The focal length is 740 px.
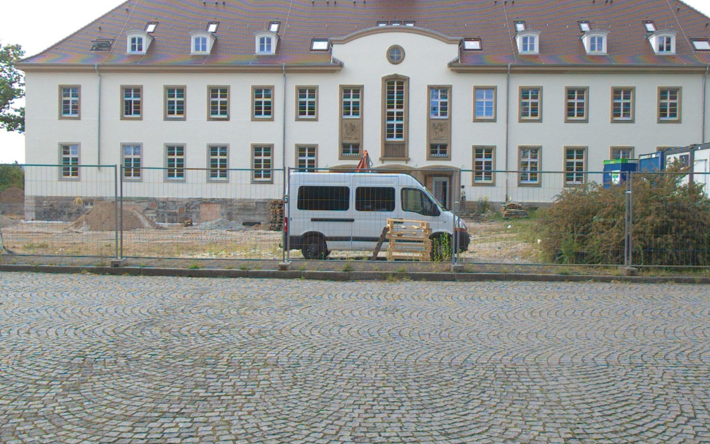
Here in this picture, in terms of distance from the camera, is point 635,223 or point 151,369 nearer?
point 151,369

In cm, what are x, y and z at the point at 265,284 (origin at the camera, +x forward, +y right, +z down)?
(1339, -160, 106)

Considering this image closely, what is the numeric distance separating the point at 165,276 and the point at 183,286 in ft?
9.25

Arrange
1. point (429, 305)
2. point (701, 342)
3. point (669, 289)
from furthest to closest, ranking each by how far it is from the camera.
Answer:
point (669, 289) > point (429, 305) > point (701, 342)

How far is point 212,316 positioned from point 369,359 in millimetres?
3097

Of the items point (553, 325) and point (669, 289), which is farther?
point (669, 289)

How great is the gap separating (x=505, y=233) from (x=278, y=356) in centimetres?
2384

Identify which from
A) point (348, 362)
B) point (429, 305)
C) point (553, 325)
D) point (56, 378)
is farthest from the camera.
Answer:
point (429, 305)

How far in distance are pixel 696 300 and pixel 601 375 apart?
5.45 m

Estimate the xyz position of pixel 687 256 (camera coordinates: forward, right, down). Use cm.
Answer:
(1570, 699, 69)

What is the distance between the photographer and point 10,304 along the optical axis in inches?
403

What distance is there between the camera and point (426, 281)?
14.6 m

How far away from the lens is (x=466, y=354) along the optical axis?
24.2ft

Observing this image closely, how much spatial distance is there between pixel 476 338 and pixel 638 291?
564cm

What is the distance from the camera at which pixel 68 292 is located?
1171 cm

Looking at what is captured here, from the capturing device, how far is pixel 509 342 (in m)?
7.94

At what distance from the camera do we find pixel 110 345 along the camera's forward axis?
7.55 meters

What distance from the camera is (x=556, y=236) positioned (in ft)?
59.3

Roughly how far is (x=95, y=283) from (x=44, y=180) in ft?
135

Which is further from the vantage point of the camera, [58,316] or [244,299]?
[244,299]

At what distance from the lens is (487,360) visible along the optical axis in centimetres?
715

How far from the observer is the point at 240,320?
30.2ft

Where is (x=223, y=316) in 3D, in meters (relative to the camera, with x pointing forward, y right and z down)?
(9.45, -1.67, 1.14)
